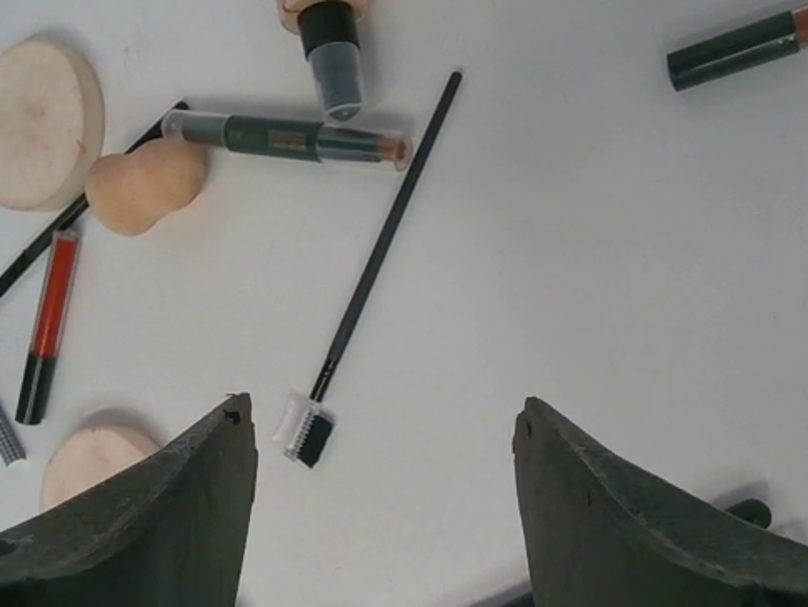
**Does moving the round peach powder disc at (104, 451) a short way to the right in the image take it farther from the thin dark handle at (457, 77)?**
no

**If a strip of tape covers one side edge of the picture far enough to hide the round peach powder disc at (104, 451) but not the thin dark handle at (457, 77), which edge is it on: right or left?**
left

